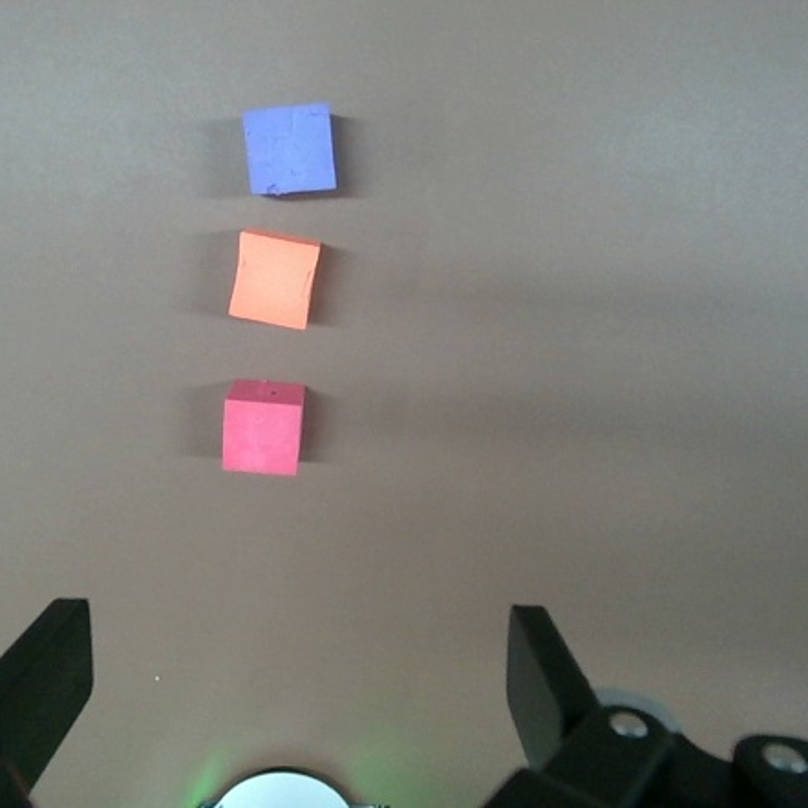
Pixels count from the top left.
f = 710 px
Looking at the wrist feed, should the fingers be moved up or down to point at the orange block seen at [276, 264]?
Up
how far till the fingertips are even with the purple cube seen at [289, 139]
14 inches
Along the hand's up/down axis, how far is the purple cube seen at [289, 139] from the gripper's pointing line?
Up 8 inches
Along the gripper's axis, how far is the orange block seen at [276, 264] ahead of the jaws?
15 inches
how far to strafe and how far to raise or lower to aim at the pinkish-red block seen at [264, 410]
Left 2 inches and up 0 inches
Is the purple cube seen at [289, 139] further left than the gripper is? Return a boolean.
True
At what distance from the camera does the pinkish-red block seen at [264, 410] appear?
22 inches
